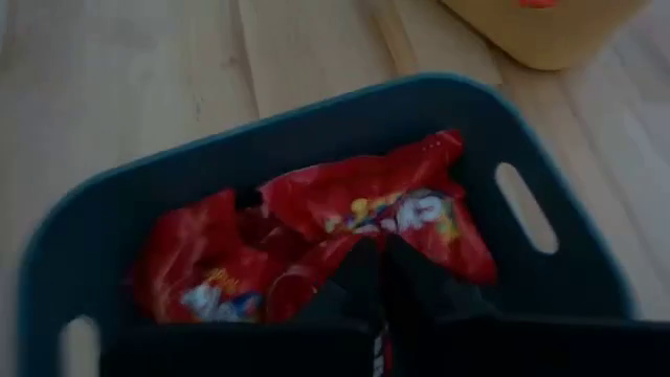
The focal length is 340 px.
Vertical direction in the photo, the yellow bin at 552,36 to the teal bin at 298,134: down.
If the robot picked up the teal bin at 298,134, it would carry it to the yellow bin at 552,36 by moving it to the right in the frame.
